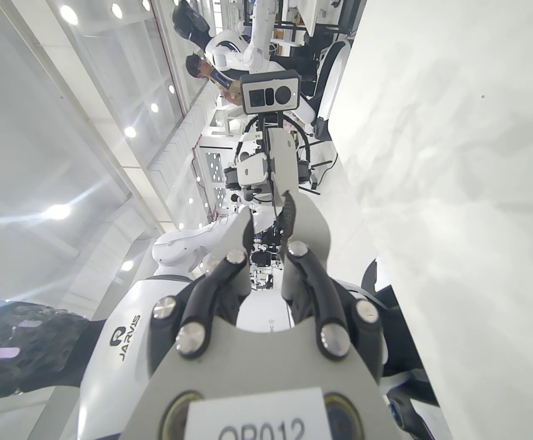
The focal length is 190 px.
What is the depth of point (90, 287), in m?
2.713
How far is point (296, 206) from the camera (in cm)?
10.9
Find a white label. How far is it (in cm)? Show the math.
Position in the image: (295, 414)
Opposite edges: (188, 413), (325, 413)
Size in the image = 325 - 188 = 137 px
Actual size ~ 3.2 cm
Distance from the camera = focal length * actual size / size in the image = 190 * 3.2 / 137 = 4.4 cm
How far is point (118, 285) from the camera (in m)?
3.050
